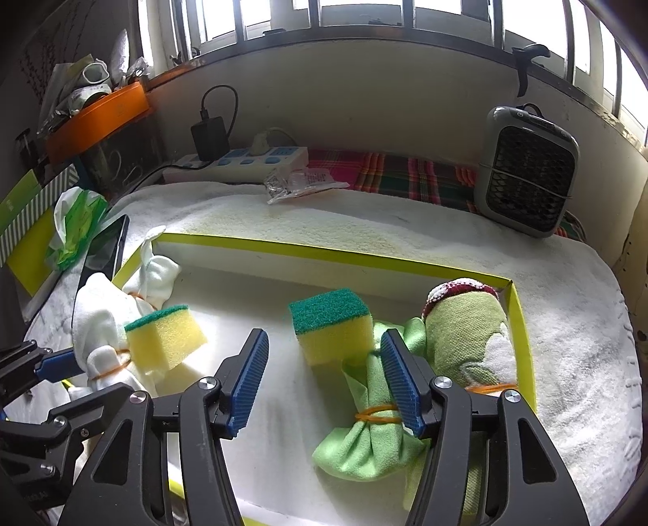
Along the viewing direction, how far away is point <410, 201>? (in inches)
10 inches
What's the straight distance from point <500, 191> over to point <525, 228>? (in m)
0.05 meters
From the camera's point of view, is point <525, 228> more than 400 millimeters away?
no
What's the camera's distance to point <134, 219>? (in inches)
10 inches
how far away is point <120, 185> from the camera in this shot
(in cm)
38 centimeters
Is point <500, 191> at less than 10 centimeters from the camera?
no
